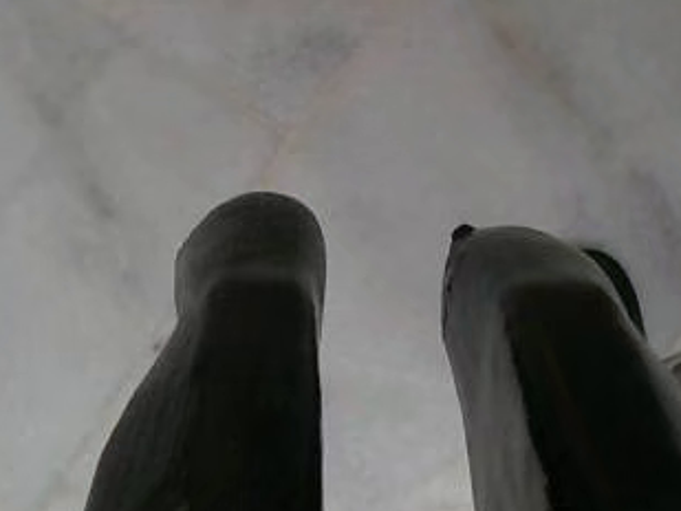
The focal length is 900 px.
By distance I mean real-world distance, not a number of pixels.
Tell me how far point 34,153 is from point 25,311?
12.6 cm

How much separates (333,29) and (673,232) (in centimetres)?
28.6

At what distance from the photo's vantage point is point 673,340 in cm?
65.1

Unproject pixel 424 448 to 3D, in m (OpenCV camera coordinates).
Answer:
(0.060, 0.140, 0.675)

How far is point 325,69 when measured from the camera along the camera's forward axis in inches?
25.94

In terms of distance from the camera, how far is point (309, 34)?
0.66 m

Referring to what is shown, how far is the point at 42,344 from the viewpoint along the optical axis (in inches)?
27.64

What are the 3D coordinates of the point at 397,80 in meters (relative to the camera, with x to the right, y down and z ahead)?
(0.042, -0.130, 0.654)

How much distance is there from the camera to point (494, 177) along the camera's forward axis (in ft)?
2.15

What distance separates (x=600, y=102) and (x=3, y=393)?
51.0 centimetres

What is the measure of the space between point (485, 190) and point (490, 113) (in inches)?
2.23

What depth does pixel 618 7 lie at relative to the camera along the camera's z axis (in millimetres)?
636

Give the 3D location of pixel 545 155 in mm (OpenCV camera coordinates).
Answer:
(148, -74, 649)

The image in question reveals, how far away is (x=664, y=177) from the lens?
25.35 inches

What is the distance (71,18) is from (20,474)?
362 mm

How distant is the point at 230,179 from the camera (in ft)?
2.21

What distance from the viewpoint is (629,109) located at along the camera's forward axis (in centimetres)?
64.2

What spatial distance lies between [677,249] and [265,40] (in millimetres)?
337
